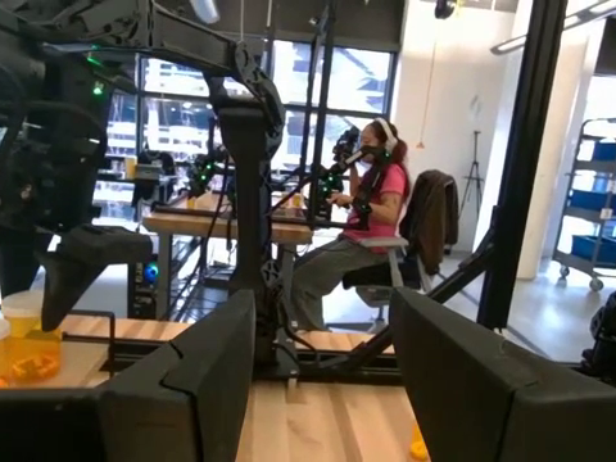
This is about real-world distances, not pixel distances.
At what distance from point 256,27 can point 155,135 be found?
1452mm

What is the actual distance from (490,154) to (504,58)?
1020 mm

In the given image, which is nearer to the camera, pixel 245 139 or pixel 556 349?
pixel 245 139

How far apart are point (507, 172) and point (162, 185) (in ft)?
11.104

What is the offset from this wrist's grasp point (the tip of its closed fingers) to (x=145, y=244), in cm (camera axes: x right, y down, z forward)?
(-12.7, -1.0, 19.8)

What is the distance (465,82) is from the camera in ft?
15.059

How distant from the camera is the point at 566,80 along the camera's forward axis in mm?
4115

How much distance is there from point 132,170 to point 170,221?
2.054 metres

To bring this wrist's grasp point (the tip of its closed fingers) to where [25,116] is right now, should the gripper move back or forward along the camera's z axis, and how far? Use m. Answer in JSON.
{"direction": "forward", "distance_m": 0.162}

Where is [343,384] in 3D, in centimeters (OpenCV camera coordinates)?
(5.4, 23.9, 64.9)

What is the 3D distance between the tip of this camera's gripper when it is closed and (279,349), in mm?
573

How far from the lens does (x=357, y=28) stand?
4.513 metres

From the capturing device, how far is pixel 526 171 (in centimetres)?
62.2

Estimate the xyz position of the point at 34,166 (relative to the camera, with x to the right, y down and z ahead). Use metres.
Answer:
(-0.197, -0.047, 0.286)

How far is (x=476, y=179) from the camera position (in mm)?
4715

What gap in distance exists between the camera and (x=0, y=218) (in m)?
0.283

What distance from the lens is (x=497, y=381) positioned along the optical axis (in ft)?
0.207

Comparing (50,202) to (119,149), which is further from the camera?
(119,149)

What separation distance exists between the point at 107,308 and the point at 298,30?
124.67 inches

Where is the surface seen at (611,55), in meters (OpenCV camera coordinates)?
(3.272, -1.895, 4.683)

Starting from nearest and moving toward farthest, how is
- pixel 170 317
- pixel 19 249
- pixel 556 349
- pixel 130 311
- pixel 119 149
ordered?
pixel 19 249, pixel 170 317, pixel 130 311, pixel 556 349, pixel 119 149

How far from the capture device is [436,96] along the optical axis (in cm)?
459.5

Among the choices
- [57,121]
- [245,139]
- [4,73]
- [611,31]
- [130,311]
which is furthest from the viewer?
[611,31]

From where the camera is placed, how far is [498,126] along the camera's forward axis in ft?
14.932

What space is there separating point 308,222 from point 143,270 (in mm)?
1077

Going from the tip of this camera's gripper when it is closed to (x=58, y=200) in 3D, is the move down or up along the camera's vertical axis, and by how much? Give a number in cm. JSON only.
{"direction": "up", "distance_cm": 4.3}
